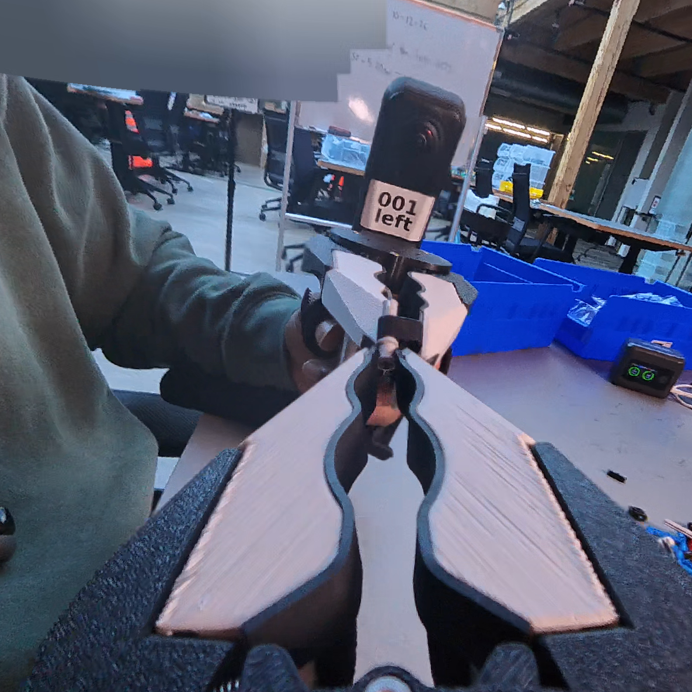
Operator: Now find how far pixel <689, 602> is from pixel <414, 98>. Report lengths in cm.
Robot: About 25.2 centimeters.
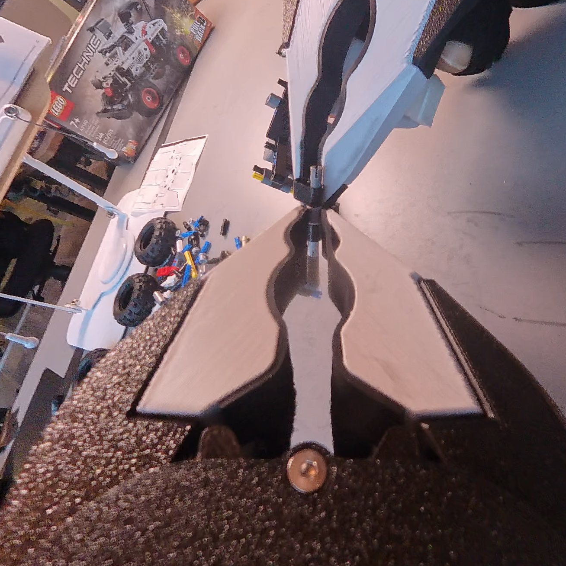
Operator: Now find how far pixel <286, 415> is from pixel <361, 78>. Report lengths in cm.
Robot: About 18.6 centimeters.
